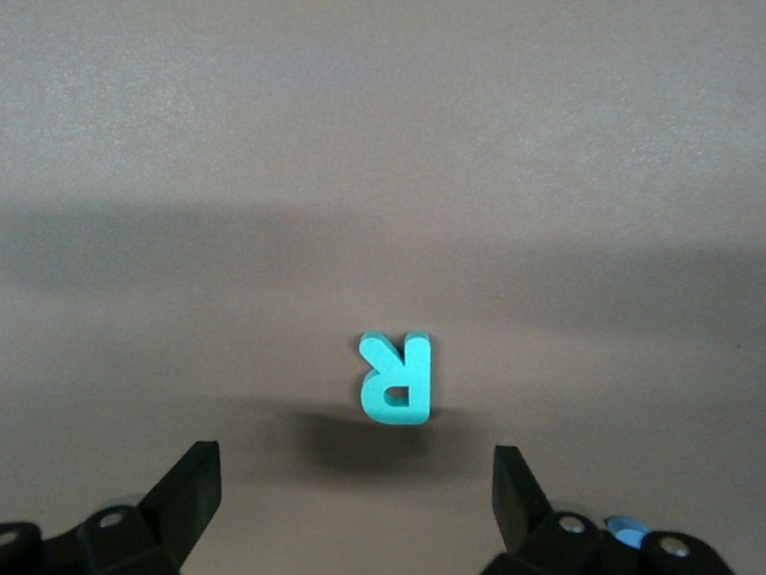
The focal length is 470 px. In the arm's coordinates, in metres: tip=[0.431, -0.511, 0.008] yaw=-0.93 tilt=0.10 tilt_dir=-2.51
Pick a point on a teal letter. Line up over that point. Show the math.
Teal letter: at (408, 371)
Going straight down, the gripper lands at: (360, 444)
Error right in the image: about 0.019 m
Error up in the image: about 0.033 m
Image right, in the arm's axes = (cos(yaw), sin(yaw)) = (cos(-0.93), sin(-0.93)) = (0.598, -0.802)
Image up, in the arm's axes = (-sin(yaw), cos(yaw)) = (0.802, 0.598)
Move = error right * image right + error up * image up = 0.019 * (0.598, -0.802) + 0.033 * (0.802, 0.598) = (0.038, 0.004) m
Target = tip + move = (0.431, -0.511) + (0.038, 0.004) = (0.469, -0.507) m
Length of the move = sqrt(0.038^2 + 0.004^2) = 0.038 m
Lined up already (within 0.02 m)? 0.038 >= 0.02, so no
